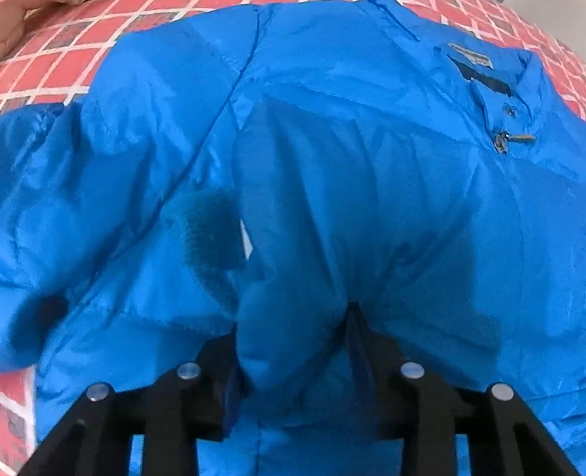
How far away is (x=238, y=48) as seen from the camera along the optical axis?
144 mm

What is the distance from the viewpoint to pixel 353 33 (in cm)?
15.9

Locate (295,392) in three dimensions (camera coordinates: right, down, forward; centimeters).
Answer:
(0.1, 5.4, 9.9)

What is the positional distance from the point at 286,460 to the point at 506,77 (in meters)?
0.301

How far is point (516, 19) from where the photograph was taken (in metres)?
0.288

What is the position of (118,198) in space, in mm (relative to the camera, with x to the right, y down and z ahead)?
(-66, -15, 103)

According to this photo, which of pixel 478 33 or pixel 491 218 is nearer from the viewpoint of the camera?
pixel 491 218

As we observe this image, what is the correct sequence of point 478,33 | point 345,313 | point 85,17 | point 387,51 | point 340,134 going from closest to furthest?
point 345,313 < point 340,134 < point 387,51 < point 85,17 < point 478,33

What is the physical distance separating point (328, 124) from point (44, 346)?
157 millimetres

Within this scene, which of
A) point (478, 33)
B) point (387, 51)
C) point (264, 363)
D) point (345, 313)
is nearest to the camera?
point (264, 363)

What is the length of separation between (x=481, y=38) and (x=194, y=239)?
338 mm

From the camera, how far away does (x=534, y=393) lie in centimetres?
10.3

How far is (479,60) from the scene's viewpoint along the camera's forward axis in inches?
7.59

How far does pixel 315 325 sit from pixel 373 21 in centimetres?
19.2

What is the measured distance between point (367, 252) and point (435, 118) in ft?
0.329

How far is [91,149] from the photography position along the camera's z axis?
0.394 feet

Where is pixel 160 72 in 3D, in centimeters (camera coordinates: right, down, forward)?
(-6.7, -8.4, 12.9)

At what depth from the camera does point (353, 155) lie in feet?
0.408

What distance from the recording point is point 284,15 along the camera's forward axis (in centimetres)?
15.8

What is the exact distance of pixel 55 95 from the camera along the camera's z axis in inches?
6.15

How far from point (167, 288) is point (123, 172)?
0.161 ft

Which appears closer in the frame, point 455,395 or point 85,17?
point 455,395

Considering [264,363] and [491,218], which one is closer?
[264,363]
